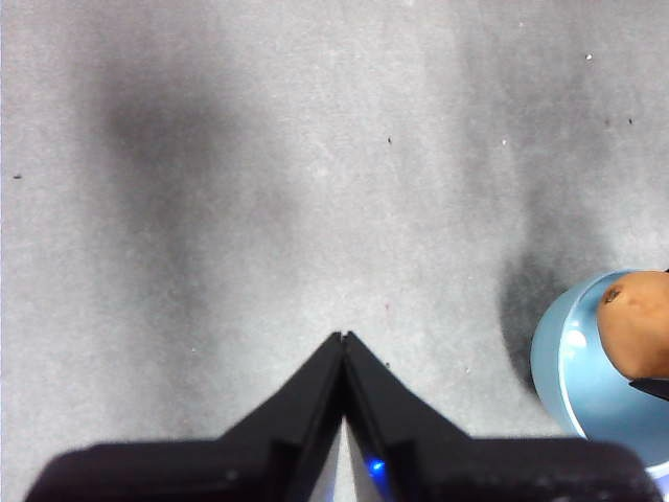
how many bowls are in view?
There is one bowl in view.

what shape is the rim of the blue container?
round, partly cut off

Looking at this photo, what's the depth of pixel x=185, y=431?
0.261 m

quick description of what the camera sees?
A black gripper at the bottom edge faces a speckled grey surface, with a light blue bowl holding a brownish-orange, potato-like item at the lower right.

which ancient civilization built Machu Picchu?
The Inca built Machu Picchu in the 15th century.

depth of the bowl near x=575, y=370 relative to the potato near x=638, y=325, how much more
0.077 m

